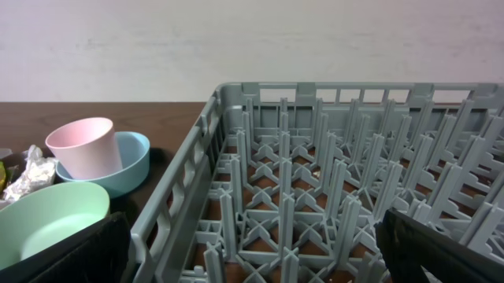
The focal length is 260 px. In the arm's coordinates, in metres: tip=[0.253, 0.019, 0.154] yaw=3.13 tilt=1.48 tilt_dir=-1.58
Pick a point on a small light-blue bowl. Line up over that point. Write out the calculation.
Small light-blue bowl: at (120, 183)
Where the gripper would land: below the picture
Offset right in the picture ≈ -0.178 m
Offset up in the picture ≈ 0.195 m
Picture right, in the arm's axes = (cos(yaw), sin(yaw)) = (cos(3.13), sin(3.13)) = (-1.000, 0.012)
Picture up, in the arm's axes = (-sin(yaw), cos(yaw)) = (-0.012, -1.000)
Move = offset right * picture right + offset up * picture up = -0.178 * (-1.000, 0.012) + 0.195 * (-0.012, -1.000) = (0.176, -0.197) m
Goal = tip + move = (0.253, 0.019) + (0.176, -0.197) = (0.429, -0.178) m
Distance to move = sqrt(0.176^2 + (-0.197)^2) = 0.264 m
Lined up already (within 0.02 m)? 0.264 >= 0.02, so no
